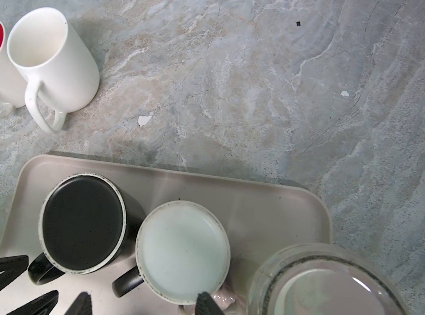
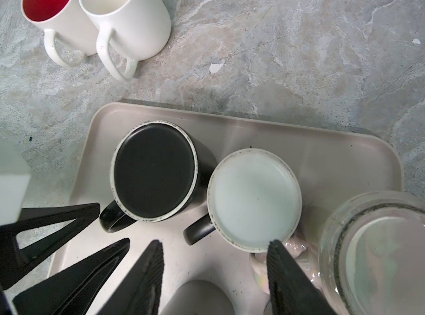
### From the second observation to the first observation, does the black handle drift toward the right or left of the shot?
Left

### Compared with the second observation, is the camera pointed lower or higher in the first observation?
Higher

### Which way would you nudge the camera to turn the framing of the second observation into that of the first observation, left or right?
Right

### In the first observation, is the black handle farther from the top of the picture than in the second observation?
Yes

